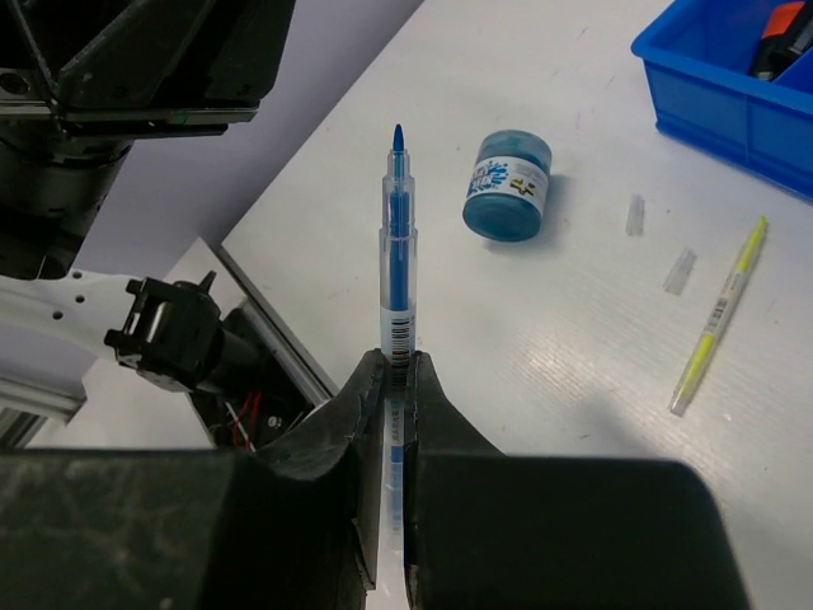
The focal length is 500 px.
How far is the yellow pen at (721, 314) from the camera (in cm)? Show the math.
Actual span ≈ 14.4 cm
Opposite edges: (675, 413), (766, 218)
Span in the image = √((766 - 675)² + (413 - 218)²) = 215 px
Depth = focal length · actual span / span in the image = 500 · 14.4 / 215 = 33.5 cm
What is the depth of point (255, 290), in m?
0.60
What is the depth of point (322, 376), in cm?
48.0
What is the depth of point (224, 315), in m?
0.60
